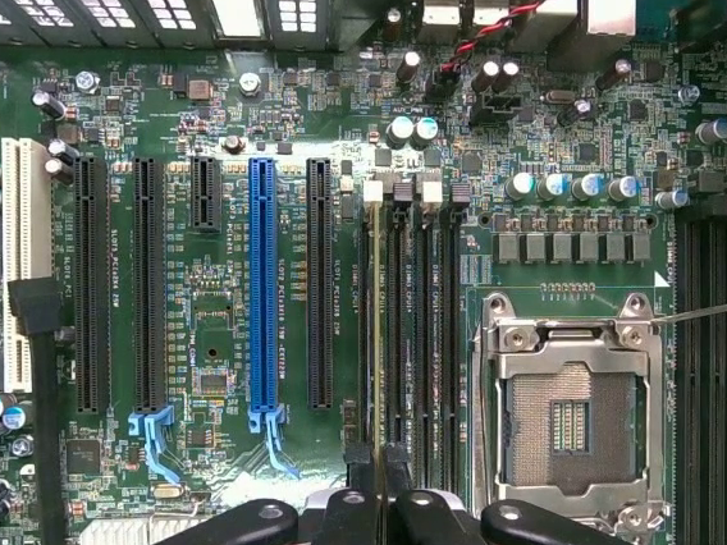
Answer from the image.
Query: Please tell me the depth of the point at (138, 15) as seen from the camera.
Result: Around 163 mm.
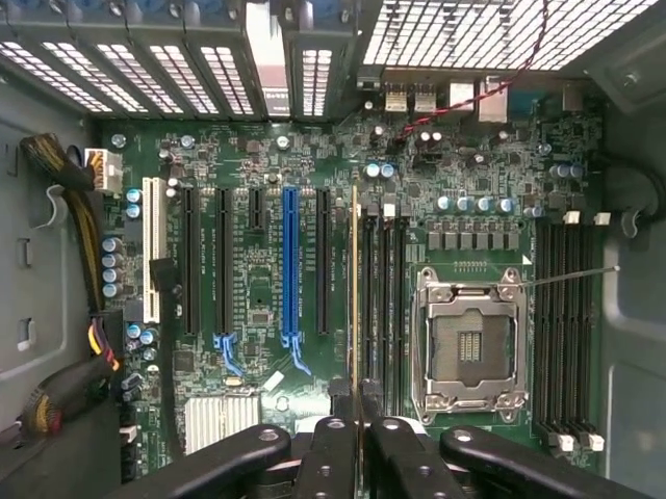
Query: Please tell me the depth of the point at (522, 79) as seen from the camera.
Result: Around 236 mm.
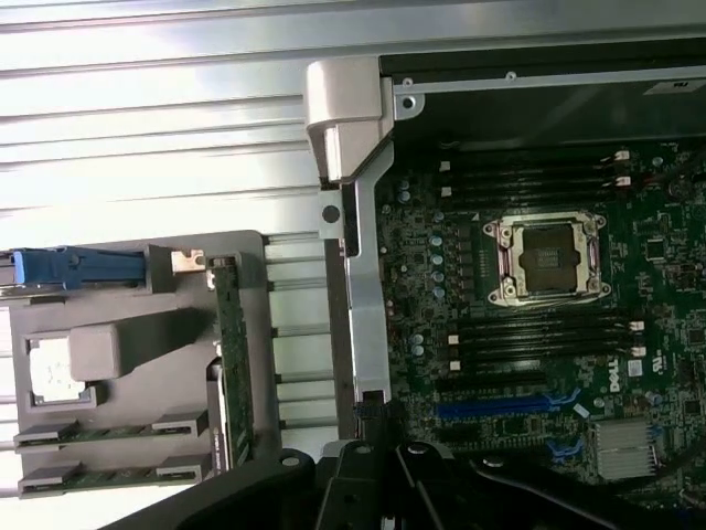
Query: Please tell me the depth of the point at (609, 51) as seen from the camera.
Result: Around 217 mm.
